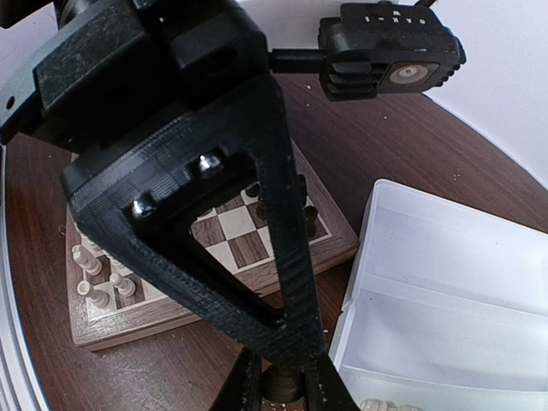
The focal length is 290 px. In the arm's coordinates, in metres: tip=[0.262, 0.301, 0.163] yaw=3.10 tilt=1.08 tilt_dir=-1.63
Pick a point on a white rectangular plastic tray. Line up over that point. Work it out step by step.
White rectangular plastic tray: at (442, 330)
Going straight down, the gripper lands at: (282, 358)
Offset right in the picture ≈ 0.155 m
Offset up in the picture ≈ 0.030 m
Picture right, in the arm's axes = (cos(yaw), sin(yaw)) = (cos(3.10), sin(3.10)) = (-0.999, 0.042)
Picture up, in the arm's axes = (-sin(yaw), cos(yaw)) = (-0.042, -0.999)
Move = offset right × picture right + offset up × picture up = 0.155 × (-0.999, 0.042) + 0.030 × (-0.042, -0.999) = (-0.156, -0.023) m
Target = tip + move = (0.262, 0.301) + (-0.156, -0.023) = (0.106, 0.278) m
Length of the move = √((-0.156)² + (-0.023)²) = 0.158 m
Lined up already (within 0.02 m)? 0.158 ≥ 0.02, so no
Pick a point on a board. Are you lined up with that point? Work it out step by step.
Board: at (231, 231)
Going straight down, the gripper lands at: (282, 358)
Offset right in the picture ≈ -0.044 m
Offset up in the picture ≈ 0.131 m
Picture right, in the arm's axes = (cos(yaw), sin(yaw)) = (cos(3.10), sin(3.10)) = (-0.999, 0.042)
Picture up, in the arm's axes = (-sin(yaw), cos(yaw)) = (-0.042, -0.999)
Move = offset right × picture right + offset up × picture up = -0.044 × (-0.999, 0.042) + 0.131 × (-0.042, -0.999) = (0.038, -0.133) m
Target = tip + move = (0.262, 0.301) + (0.038, -0.133) = (0.300, 0.168) m
Length of the move = √(0.038² + (-0.133)²) = 0.138 m
Lined up (within 0.02 m)? 0.138 ≥ 0.02, so no
